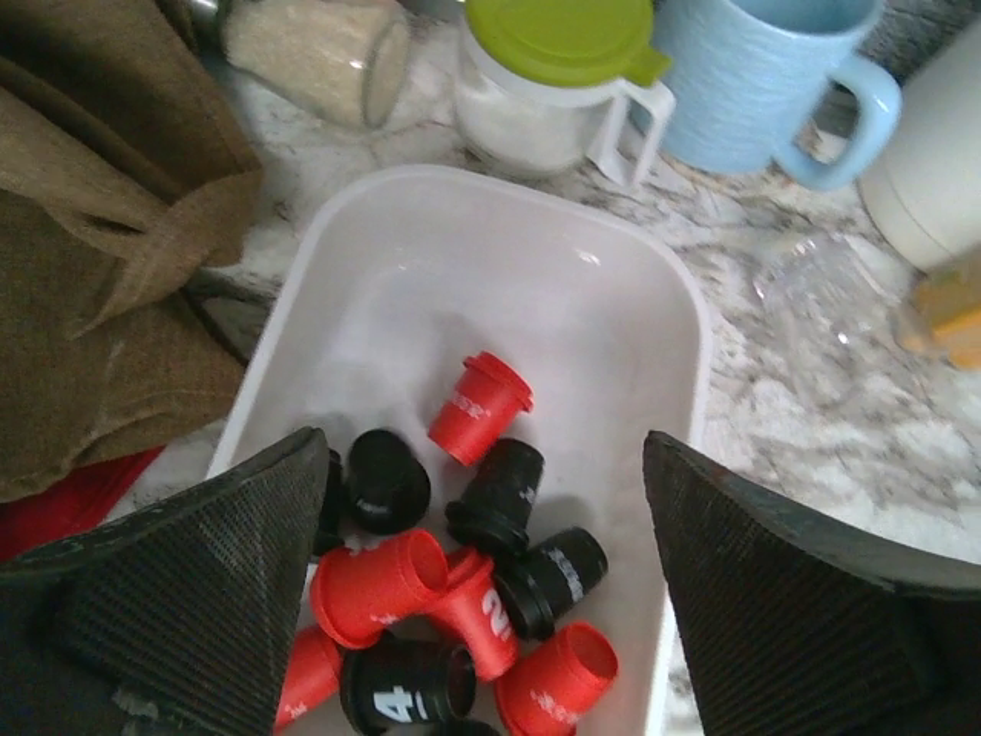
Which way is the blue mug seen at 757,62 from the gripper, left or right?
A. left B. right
B
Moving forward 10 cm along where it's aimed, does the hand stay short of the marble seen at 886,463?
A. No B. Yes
A
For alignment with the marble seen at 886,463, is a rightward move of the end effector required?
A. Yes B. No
A
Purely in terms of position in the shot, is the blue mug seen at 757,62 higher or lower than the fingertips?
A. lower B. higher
B
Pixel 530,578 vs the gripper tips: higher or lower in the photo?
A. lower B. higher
A
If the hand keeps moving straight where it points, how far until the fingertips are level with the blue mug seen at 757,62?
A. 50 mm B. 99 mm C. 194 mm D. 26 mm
C
